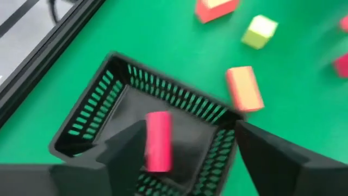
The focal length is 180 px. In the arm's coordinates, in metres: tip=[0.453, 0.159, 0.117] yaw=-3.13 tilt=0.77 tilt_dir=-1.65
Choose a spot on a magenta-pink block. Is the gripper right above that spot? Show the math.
Magenta-pink block: pixel (158, 140)
Going straight down, the gripper lands at: (175, 153)
Gap right in the image ≈ -0.021 m
Gap up in the image ≈ 0.010 m
Image right, in the arm's axes = (cos(yaw), sin(yaw)) = (cos(-3.13), sin(-3.13)) = (-1.000, -0.012)
Image up, in the arm's axes = (-sin(yaw), cos(yaw)) = (0.012, -1.000)
Move = gap right × image right + gap up × image up = -0.021 × (-1.000, -0.012) + 0.010 × (0.012, -1.000) = (0.021, -0.010) m
Target = tip + move = (0.453, 0.159) + (0.021, -0.010) = (0.474, 0.149) m
Distance to move = √(0.021² + (-0.010)²) = 0.023 m
Lined up (within 0.02 m)? 0.023 ≥ 0.02, so no
